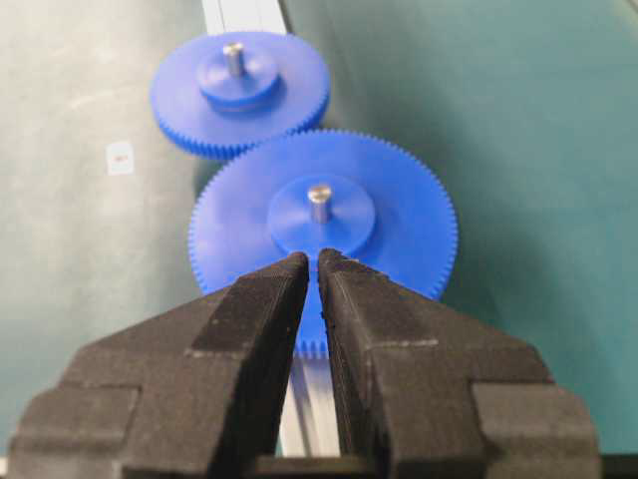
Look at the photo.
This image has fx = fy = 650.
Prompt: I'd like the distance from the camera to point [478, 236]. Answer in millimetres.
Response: Around 412 mm.

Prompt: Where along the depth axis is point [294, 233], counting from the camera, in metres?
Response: It's 0.347 m away.

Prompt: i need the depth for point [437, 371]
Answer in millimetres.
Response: It's 78 mm away.

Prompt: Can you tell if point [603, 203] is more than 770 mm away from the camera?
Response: no

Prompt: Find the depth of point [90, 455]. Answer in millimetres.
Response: Point [90, 455] sits about 67 mm away.

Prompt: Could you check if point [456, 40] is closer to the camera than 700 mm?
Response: yes

